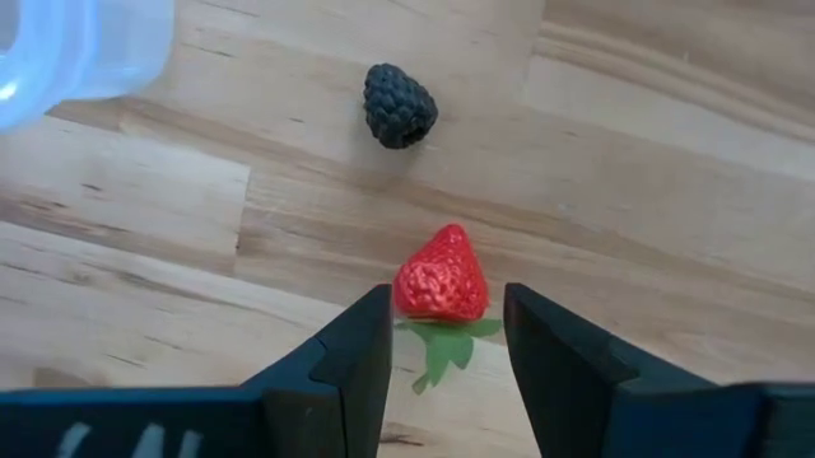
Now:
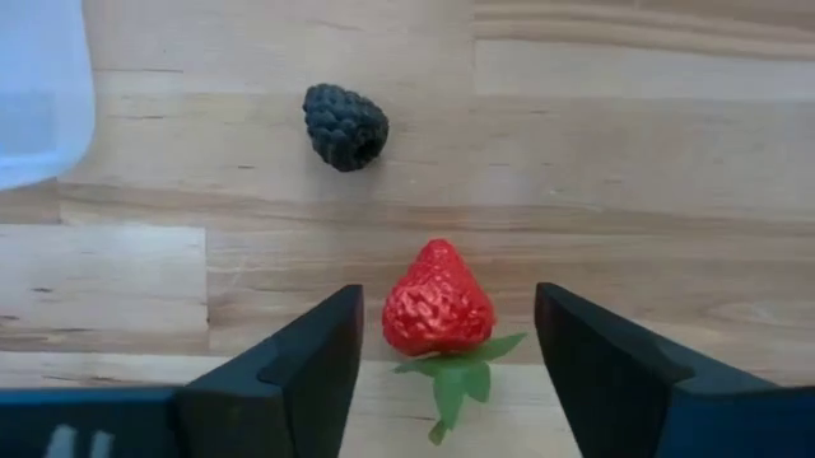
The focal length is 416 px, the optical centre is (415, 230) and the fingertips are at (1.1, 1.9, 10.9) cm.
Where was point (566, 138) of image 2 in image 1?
[587, 161]
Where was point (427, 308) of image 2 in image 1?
[436, 284]
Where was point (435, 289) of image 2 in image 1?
[446, 270]
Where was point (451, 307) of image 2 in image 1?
[456, 287]
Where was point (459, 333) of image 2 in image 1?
[457, 310]
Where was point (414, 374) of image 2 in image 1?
[411, 333]
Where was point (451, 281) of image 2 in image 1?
[460, 266]
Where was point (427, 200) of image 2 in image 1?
[452, 187]
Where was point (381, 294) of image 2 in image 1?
[395, 260]
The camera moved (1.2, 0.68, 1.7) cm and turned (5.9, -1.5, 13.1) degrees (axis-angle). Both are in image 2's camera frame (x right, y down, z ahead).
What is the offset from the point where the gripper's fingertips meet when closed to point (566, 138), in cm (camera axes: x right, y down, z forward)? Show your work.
In image 1: (587, 161)
Lens distortion: small
Without the rotation = (587, 161) rotated by (-5.9, 1.5, -13.1) degrees = (582, 166)
Disparity in y = 166 - 138 = 28 px
Pixels from centre = 166 - 230 = -64 px
Depth = (focal length × move down - pixels from centre × move ahead) / disparity = (416 × 0.68 - (-64) × 1.7) / 28 = (282.88 - (-108.8)) / 28 = 391.68 / 28 = 14.0 cm
Right of the camera = (x - centre x) × depth / focal length = (566 - 415) × 14.0 / 416 = 5.1 cm
Down from the camera = (y - centre y) × depth / focal length = (138 - 230) × 14.0 / 416 = -3.1 cm
Offset = (right, down, depth) - fingertips = (5.1, -3.1, 14.0) - (1.1, 1.9, 10.9) = (4.0, -5.0, 3.1) cm
Is that point where the fingertips would close? no
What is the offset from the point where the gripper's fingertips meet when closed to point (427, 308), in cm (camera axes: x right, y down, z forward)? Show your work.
In image 1: (436, 284)
Lens distortion: small
Without the rotation = (436, 284) rotated by (-5.9, 1.5, -13.1) degrees = (464, 320)
Disparity in x = 464 - 427 = 37 px
Pixels from centre = 464 - 415 = 49 px
Depth = (focal length × move right - pixels from centre × move ahead) / disparity = (416 × 1.2 - 49 × 1.7) / 37 = (499.2 - 83.3) / 37 = 415.9 / 37 = 11.2 cm
Right of the camera = (x - centre x) × depth / focal length = (427 - 415) × 11.2 / 416 = 0.3 cm
Down from the camera = (y - centre y) × depth / focal length = (308 - 230) × 11.2 / 416 = 2.1 cm
Offset = (right, down, depth) - fingertips = (0.3, 2.1, 11.2) - (1.1, 1.9, 10.9) = (-0.8, 0.2, 0.3) cm
Is that point where the fingertips would close? yes
